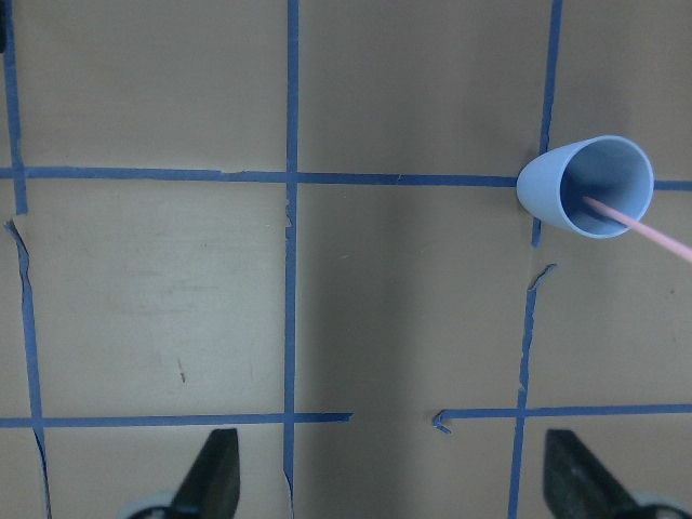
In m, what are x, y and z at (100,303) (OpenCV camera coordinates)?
(-0.231, 0.039, 0.466)

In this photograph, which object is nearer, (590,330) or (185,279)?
(185,279)

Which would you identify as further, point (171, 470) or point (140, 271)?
point (171, 470)

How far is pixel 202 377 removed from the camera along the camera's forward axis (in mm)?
486

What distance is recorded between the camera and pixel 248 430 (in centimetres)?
50.0

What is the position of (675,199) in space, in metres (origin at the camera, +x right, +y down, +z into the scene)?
(0.327, -0.062, 0.501)

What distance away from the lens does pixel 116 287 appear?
0.465 meters

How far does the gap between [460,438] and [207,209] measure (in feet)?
1.127

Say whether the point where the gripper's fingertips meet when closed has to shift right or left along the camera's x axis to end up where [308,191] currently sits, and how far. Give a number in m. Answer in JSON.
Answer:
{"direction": "left", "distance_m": 0.050}

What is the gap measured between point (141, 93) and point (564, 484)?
44.1 centimetres

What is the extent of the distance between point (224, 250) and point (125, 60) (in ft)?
0.606

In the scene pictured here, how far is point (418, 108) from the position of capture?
1.520 feet

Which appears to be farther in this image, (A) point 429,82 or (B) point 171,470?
(B) point 171,470

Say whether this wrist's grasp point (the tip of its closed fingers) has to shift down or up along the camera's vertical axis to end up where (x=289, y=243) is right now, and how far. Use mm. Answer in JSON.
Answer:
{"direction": "up", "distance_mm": 74}

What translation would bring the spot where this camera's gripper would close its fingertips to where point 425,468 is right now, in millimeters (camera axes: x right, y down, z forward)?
(68, 159, 363)

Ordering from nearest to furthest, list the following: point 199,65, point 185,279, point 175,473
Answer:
1. point 199,65
2. point 185,279
3. point 175,473

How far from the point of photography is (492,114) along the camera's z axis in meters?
0.470

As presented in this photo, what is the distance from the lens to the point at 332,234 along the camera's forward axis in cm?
47.5

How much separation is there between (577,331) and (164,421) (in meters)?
0.424

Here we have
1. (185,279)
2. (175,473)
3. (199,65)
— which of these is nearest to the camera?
(199,65)

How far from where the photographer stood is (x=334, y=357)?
0.495 metres

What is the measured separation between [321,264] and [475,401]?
21.4 centimetres

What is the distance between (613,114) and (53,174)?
0.522 metres

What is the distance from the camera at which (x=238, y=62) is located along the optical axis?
44.3cm

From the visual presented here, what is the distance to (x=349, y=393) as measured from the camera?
502mm

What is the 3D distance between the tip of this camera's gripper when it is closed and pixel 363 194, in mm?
334

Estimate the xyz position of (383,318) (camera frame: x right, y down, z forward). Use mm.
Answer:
(34, 56, 493)
